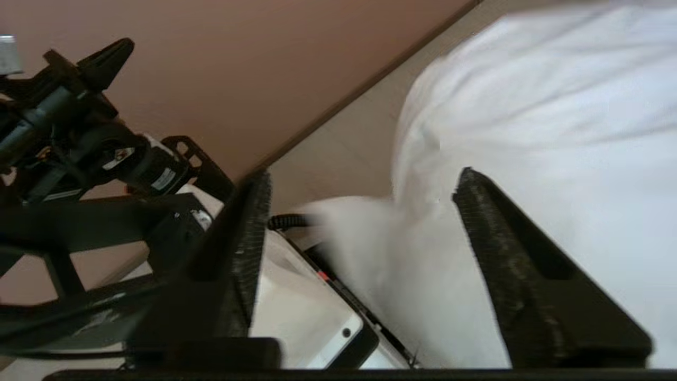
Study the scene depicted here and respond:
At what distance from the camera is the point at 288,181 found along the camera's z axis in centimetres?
118.6

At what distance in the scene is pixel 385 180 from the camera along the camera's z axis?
44.28 inches

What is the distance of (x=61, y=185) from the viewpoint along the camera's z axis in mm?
468

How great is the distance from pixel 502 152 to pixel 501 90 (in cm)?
11.3

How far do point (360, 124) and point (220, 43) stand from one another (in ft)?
1.896

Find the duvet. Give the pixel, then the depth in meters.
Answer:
[556,106], 0.450 meters

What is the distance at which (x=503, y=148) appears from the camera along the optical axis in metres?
0.470

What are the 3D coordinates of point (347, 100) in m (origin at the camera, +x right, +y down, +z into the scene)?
(0.025, -0.336, 1.253)

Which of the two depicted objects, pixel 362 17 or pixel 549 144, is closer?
pixel 549 144

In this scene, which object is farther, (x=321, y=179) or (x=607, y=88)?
(x=321, y=179)

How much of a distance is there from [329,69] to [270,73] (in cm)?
22.0

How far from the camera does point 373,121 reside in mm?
1244

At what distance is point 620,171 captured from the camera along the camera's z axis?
38.0cm

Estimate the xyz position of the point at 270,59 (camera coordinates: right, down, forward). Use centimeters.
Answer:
(-19.0, -35.9, 92.6)

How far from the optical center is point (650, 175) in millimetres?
365

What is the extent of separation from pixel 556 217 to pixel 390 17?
958mm

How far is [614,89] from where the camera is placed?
427mm

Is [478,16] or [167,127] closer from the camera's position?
[167,127]
